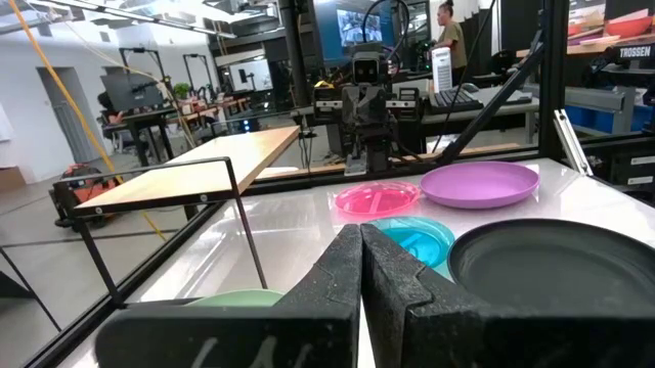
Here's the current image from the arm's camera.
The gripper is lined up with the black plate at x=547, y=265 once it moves 0.226 metres right and 0.147 metres down.
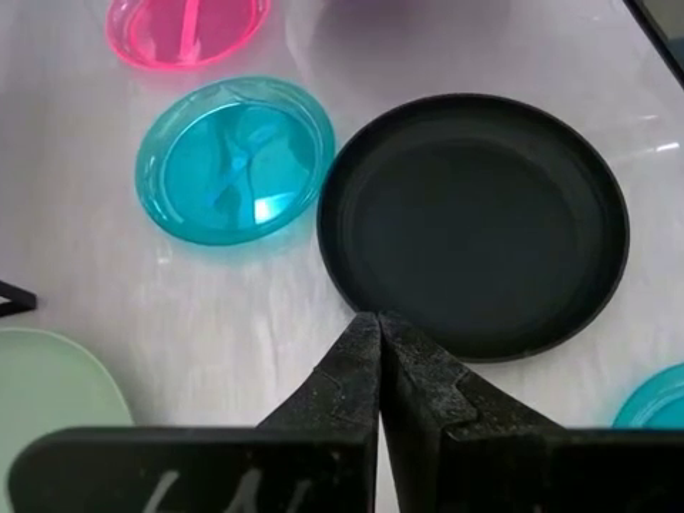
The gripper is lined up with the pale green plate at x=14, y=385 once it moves 0.227 metres left and 0.127 metres down.
